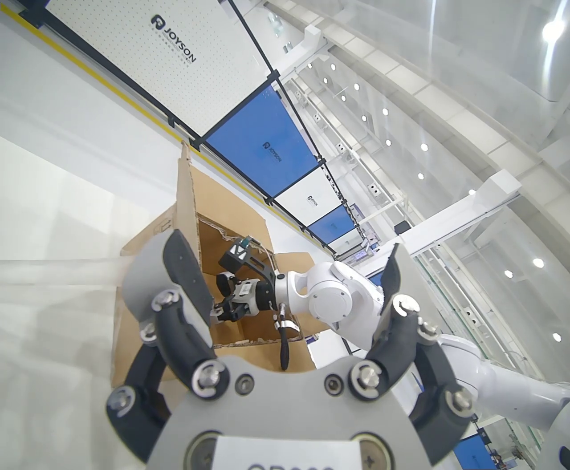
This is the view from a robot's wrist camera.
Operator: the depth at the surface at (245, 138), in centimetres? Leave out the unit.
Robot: 257
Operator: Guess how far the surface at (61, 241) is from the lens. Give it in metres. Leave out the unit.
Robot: 0.32
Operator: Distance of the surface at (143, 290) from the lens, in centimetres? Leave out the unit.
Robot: 8
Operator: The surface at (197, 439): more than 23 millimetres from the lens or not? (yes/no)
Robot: Yes.
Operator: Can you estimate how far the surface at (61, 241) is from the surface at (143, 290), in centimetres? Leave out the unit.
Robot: 38
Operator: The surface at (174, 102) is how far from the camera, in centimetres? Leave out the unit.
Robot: 198
